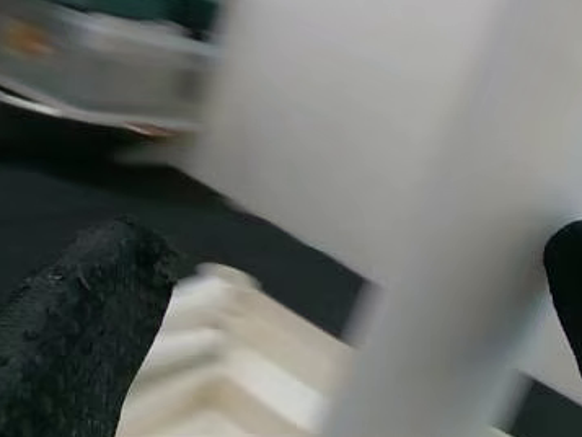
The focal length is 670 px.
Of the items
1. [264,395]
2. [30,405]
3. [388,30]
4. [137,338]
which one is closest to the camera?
[30,405]

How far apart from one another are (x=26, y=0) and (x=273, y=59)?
32.6 cm

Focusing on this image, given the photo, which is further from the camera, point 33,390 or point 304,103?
point 304,103

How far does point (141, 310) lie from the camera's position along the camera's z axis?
0.092 meters

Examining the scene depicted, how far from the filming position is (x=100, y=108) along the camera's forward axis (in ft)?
2.852

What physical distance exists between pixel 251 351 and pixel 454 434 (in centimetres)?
50.8

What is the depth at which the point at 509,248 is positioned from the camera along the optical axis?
0.329 feet

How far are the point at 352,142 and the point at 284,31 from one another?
0.594 ft

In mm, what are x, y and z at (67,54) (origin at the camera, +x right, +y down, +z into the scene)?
(-282, -206, 834)

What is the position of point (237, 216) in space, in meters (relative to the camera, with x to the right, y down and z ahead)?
(-0.076, -0.002, 0.938)

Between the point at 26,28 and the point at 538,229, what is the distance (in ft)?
2.891

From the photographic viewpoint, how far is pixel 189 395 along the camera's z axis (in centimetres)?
50.7

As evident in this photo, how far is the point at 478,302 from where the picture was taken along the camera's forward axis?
0.101 m

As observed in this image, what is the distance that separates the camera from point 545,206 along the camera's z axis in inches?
3.90

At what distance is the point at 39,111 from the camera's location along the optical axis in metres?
0.846

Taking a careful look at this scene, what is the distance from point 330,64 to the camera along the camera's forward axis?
86.1cm

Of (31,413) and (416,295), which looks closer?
(31,413)

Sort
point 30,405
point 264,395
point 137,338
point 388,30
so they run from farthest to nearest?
point 388,30, point 264,395, point 137,338, point 30,405

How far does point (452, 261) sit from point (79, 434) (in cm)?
5.9

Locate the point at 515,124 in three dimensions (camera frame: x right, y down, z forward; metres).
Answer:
(0.033, -0.014, 0.095)

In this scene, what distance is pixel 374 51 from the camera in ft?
2.712

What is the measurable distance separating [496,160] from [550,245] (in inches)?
0.58

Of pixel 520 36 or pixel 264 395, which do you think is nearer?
pixel 520 36
